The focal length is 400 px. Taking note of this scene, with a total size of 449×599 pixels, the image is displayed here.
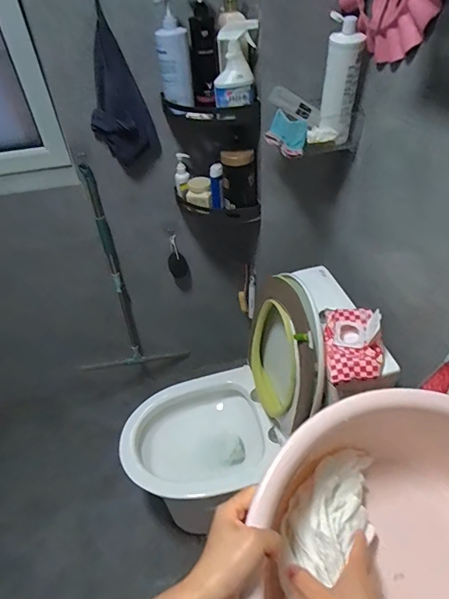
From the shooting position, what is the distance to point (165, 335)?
5.212 feet

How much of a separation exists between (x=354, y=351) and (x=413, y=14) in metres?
0.618

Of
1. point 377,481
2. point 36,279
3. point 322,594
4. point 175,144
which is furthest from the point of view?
point 36,279

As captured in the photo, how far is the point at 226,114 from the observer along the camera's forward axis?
101.6 centimetres

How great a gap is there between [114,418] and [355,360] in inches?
45.83

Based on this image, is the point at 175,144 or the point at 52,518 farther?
the point at 52,518

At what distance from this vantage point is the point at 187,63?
1.056 meters

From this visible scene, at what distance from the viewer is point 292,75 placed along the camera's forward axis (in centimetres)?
96.2

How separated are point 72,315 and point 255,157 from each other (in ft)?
2.876

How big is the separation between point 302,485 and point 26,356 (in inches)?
51.50

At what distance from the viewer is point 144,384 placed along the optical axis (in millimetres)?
1664

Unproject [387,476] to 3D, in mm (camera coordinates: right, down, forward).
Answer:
(222, 240, 550)

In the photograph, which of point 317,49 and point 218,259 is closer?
point 317,49

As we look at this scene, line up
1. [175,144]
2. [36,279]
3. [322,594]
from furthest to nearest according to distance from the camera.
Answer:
[36,279] > [175,144] > [322,594]

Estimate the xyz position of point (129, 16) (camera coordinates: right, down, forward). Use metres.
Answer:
(-0.257, -0.762, 1.092)

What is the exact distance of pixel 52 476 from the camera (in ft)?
5.067

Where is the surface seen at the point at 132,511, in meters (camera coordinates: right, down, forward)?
(-0.331, 0.763, 1.456)

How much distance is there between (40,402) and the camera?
1.580 m

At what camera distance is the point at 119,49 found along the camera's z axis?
1.071 m

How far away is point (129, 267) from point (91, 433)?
0.711m

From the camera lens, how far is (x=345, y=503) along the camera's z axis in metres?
0.502

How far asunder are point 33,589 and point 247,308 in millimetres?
1205

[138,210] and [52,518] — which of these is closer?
[138,210]
